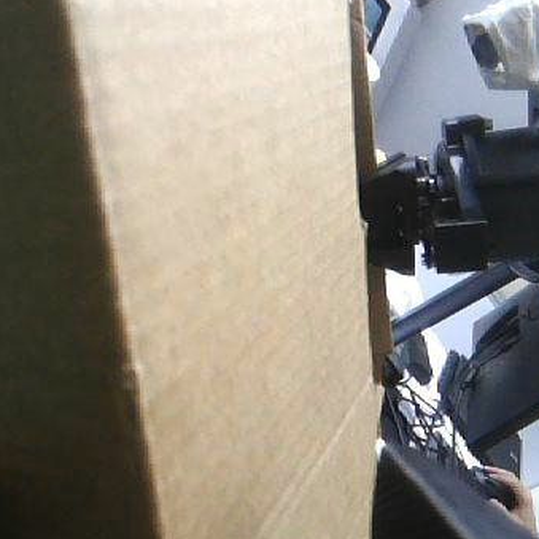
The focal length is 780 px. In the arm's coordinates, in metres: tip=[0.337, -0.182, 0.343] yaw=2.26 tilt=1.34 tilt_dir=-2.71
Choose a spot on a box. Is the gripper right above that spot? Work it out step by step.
Box: at (27, 210)
Spot straight below the gripper: (178, 509)
Error right in the picture ≈ -0.047 m
Error up in the picture ≈ 0.012 m
Picture right, in the arm's axes = (cos(yaw), sin(yaw)) = (cos(2.26), sin(2.26)) = (-0.636, 0.772)
Picture up, in the arm's axes = (-sin(yaw), cos(yaw)) = (-0.772, -0.636)
Move = error right · picture right + error up · picture up = -0.047 · (-0.636, 0.772) + 0.012 · (-0.772, -0.636) = (0.021, -0.044) m
New position = tip + move = (0.337, -0.182) + (0.021, -0.044) = (0.358, -0.226) m
Distance to move = √(0.021² + (-0.044)²) = 0.049 m
Lined up (within 0.02 m)? 0.049 ≥ 0.02, so no
